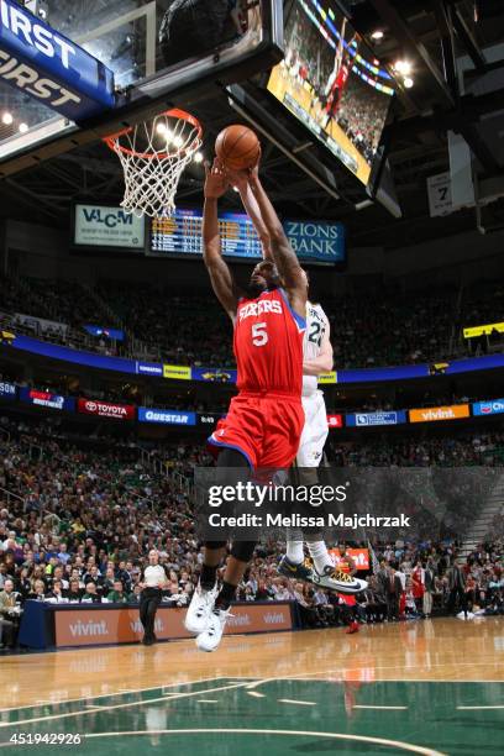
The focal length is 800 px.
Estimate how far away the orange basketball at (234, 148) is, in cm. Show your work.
Endpoints: (237, 124), (237, 172)
Actual size ≈ 21.1 cm
Apparent size = 172 - 124 = 48 px
Distance from the camera = focal length · actual size / apparent size = 800 · 21.1 / 48 = 351.7 cm
